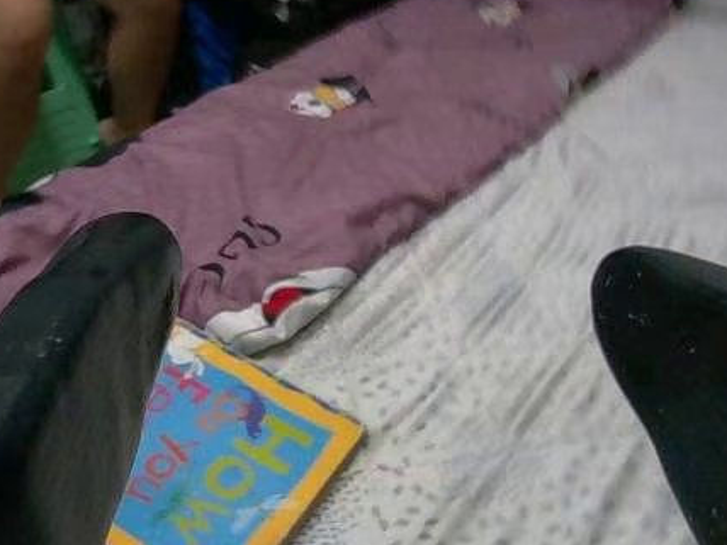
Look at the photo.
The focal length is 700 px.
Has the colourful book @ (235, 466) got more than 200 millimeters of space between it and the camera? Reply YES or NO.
YES.
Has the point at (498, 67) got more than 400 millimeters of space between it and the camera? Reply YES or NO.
YES.
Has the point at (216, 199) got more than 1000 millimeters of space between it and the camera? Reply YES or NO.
NO.
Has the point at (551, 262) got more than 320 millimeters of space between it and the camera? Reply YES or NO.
YES.
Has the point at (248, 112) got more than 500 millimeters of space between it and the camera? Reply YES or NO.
YES.
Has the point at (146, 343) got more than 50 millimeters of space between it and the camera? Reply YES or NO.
YES.
